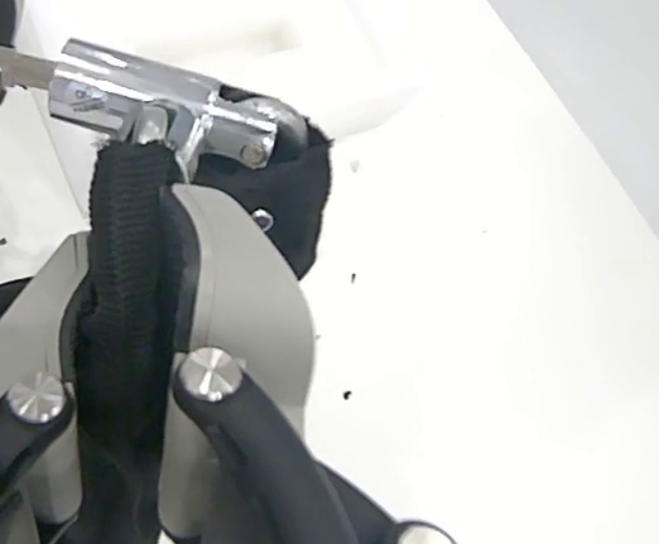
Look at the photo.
Input: How far is the spot at column 624, row 143 from where the picture was taken (centimeters)? Leave out the unit.
Output: 147.5
Input: Depth reading at the key at column 18, row 67 (centimeters)? Leave out the unit.
Output: 12.5
Input: Of the two, the spot at column 476, row 105 and the cylinder at column 123, row 77, which is closest to the camera?
Output: cylinder at column 123, row 77
Input: Say how far the cylinder at column 123, row 77 is from the key at column 18, row 67. Measure in centimeters. Leave out the unit.
Output: 3.3
